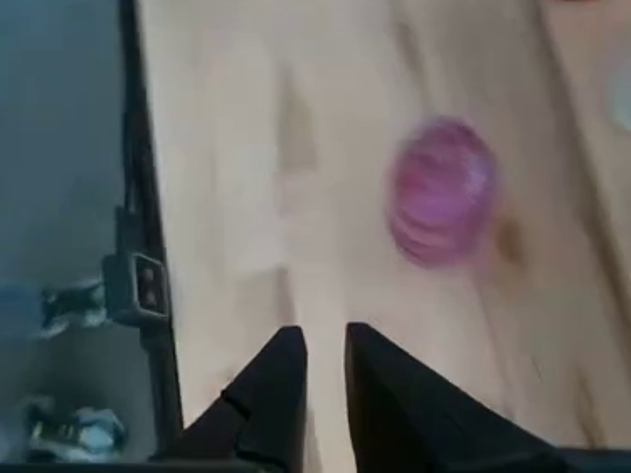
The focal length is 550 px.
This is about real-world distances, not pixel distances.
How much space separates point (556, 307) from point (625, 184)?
0.284 ft

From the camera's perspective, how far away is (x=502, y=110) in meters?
0.415

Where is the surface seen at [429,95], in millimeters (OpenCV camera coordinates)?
(86, -107, 428)

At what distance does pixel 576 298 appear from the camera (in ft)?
1.210

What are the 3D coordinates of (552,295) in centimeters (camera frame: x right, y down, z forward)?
(15.5, 3.9, 37.2)

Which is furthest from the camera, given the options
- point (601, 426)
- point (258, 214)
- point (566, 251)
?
point (258, 214)

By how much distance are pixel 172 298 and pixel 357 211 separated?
0.514 ft

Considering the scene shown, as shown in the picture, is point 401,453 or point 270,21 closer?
point 401,453

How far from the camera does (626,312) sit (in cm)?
36.2

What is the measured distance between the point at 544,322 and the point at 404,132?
16.8 centimetres

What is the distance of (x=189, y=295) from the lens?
41.4 cm

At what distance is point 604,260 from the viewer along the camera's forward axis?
0.373 metres

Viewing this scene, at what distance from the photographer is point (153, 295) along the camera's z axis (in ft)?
1.263

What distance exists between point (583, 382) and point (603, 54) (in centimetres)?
20.9

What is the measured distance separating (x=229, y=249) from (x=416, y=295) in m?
0.144

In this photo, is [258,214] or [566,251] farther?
[258,214]

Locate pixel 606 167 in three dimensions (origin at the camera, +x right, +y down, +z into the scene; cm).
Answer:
(17.5, -4.1, 34.6)

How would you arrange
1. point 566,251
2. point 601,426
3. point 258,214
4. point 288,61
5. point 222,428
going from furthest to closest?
point 288,61, point 258,214, point 566,251, point 601,426, point 222,428

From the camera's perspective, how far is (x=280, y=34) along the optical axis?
1.533 ft

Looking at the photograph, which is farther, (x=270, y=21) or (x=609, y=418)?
(x=270, y=21)

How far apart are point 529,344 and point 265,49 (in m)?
0.309

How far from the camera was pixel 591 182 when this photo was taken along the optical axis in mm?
388

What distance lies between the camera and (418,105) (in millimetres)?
427
